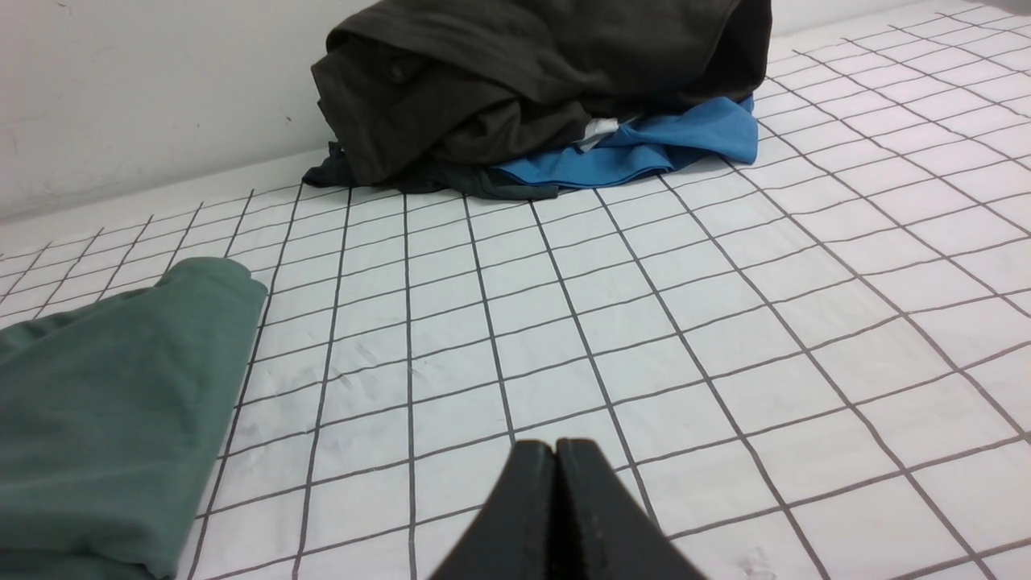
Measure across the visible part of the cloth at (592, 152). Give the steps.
Real size ≈ 19.6 cm
Opposite edges: (498, 168), (757, 126)
Size in the image = √((757 − 498)² + (168 − 126)²) = 262 px
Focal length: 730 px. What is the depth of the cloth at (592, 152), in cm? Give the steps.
Depth = focal length × real size ÷ size in the image = 730 × 19.6 ÷ 262 = 54.6 cm
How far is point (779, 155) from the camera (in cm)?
52.1
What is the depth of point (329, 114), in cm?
60.9
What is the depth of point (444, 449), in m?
0.338
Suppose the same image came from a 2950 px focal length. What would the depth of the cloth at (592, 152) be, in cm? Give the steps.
Depth = focal length × real size ÷ size in the image = 2950 × 19.6 ÷ 262 = 220.7 cm
